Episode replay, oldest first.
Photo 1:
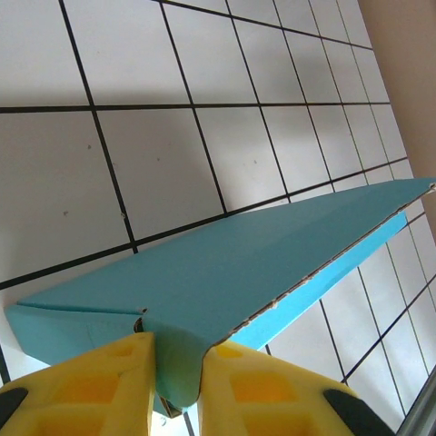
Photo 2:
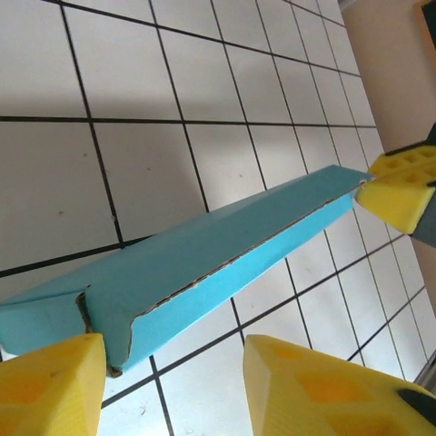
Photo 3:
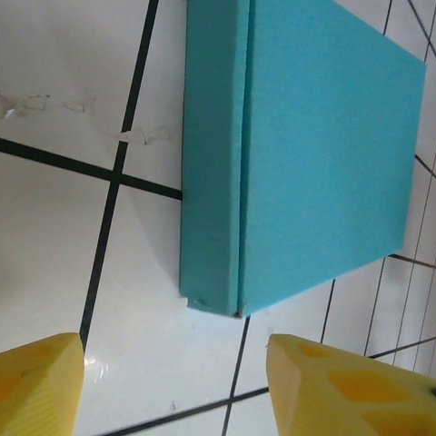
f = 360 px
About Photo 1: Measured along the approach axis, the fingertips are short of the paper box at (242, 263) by 46 mm.
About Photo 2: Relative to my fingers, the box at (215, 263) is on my right.
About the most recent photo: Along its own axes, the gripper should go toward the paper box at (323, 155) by 69 mm right and 26 mm up.
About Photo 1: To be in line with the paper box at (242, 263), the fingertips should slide 27 mm right.
